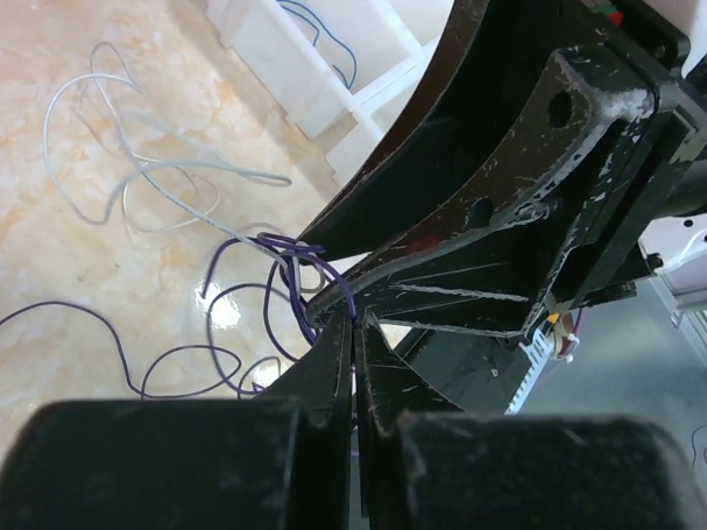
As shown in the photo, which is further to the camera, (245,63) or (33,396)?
(245,63)

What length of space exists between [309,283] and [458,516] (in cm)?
35.5

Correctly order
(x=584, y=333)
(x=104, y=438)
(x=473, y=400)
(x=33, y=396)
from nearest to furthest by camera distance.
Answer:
(x=104, y=438), (x=33, y=396), (x=473, y=400), (x=584, y=333)

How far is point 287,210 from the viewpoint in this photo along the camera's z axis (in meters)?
0.400

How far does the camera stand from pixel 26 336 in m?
0.275

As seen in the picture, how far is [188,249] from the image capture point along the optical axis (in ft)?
1.126

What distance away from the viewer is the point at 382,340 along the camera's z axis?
116 millimetres

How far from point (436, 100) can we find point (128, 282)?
0.258 m

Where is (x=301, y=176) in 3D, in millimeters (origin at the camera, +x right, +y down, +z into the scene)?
(-48, -81, 418)

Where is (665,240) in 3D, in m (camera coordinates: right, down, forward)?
(0.230, -0.018, 0.332)

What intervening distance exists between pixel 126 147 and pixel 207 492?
0.364 m

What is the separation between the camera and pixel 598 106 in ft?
0.293

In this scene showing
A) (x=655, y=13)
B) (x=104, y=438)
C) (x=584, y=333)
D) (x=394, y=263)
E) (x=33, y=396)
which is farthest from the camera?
(x=584, y=333)

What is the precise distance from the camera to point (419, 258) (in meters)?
0.136

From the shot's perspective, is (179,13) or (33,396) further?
(179,13)

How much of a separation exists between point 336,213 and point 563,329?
47.6cm

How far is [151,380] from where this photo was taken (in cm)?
30.6

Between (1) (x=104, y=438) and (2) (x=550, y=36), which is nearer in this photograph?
(1) (x=104, y=438)

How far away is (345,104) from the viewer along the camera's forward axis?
1.206 ft

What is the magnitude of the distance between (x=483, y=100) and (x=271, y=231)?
26.7 cm

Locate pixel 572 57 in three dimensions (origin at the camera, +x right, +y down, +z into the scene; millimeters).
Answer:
(46, -44, 96)

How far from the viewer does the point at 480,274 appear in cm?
15.3

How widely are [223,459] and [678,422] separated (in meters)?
0.795
